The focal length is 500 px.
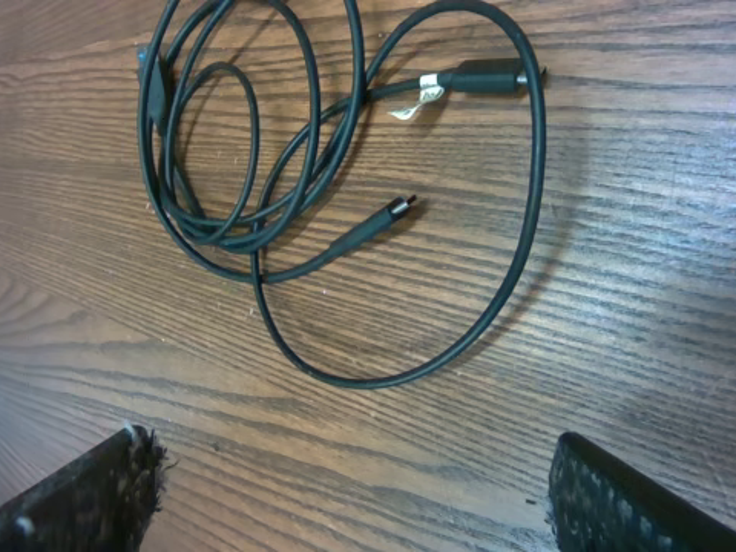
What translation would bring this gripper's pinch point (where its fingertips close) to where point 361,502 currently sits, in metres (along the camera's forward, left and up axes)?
(0.091, 0.001, -0.050)

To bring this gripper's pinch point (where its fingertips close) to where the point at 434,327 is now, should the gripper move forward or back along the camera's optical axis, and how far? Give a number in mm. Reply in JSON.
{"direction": "forward", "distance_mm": 75}

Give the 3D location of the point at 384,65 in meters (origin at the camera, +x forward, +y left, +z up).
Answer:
(0.184, -0.006, 0.078)

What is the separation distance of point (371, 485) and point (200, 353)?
0.108m

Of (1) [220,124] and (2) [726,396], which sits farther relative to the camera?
(1) [220,124]

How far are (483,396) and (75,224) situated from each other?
279mm

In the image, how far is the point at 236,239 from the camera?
21.1 cm

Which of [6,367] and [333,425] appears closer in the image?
[333,425]

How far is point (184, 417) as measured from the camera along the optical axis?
24.7cm

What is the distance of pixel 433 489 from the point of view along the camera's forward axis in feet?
0.557

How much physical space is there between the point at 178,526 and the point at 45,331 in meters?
0.175

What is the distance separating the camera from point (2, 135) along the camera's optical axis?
38.4 cm

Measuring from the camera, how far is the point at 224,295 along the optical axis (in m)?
0.231

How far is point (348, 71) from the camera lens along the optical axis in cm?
19.3

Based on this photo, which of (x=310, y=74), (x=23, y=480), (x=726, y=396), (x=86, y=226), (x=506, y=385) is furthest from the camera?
(x=23, y=480)

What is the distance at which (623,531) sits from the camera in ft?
0.235

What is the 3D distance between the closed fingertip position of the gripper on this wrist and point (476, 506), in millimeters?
85

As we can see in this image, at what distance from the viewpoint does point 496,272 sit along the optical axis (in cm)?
15.9

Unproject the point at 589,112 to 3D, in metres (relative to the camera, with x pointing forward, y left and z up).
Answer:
(0.144, -0.064, 0.047)

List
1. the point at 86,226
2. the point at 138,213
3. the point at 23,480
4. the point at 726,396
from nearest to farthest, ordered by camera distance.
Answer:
the point at 726,396 → the point at 138,213 → the point at 86,226 → the point at 23,480

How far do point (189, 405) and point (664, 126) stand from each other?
0.227m

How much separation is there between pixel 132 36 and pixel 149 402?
0.207 m

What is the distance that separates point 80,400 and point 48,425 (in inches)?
1.88

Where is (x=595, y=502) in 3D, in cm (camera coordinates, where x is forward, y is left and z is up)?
(7.8, -3.6, -3.6)

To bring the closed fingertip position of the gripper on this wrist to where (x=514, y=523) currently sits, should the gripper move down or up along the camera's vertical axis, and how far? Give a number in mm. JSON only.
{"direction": "down", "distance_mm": 42}

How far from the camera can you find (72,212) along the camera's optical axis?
1.034 ft

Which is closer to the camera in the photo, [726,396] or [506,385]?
[726,396]
